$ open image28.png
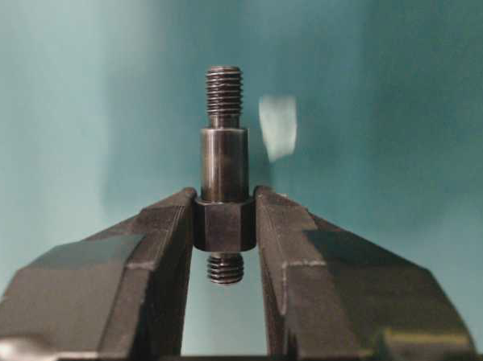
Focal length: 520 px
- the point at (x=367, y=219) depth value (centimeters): 18.4
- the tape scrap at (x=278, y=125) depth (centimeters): 17.9
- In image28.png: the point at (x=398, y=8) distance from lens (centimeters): 17.1
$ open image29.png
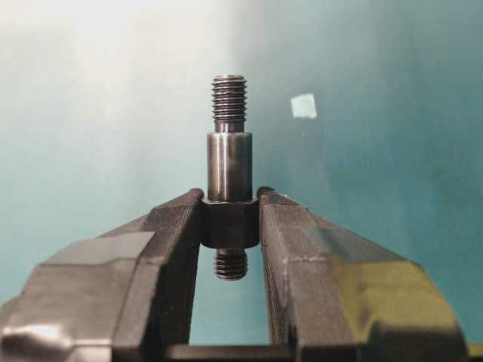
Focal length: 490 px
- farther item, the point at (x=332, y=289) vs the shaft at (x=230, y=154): shaft at (x=230, y=154)
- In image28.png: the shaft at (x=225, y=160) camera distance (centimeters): 15.4
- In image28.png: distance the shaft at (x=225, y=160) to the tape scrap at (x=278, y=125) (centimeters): 3.3
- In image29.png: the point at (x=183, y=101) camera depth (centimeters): 25.4
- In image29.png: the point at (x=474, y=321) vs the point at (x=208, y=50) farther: point at (x=208, y=50)
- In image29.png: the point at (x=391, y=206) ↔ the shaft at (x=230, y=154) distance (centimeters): 10.2
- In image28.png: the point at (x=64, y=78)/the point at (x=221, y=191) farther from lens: point at (x=64, y=78)
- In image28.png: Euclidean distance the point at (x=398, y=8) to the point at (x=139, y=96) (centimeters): 9.0
